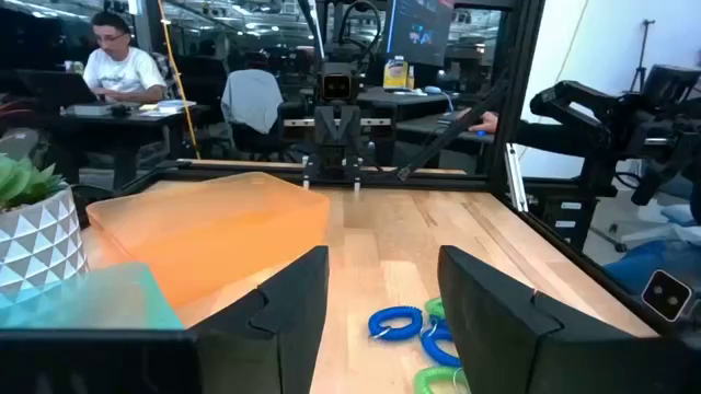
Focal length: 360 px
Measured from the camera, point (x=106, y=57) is 2.24 m away.
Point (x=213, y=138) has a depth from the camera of 3.07 m.
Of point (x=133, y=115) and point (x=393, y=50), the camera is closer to point (x=393, y=50).
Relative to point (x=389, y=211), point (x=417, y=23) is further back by 0.69 m.
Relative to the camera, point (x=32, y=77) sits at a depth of 1.76 m.
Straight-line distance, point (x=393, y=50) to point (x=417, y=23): 0.15 m.
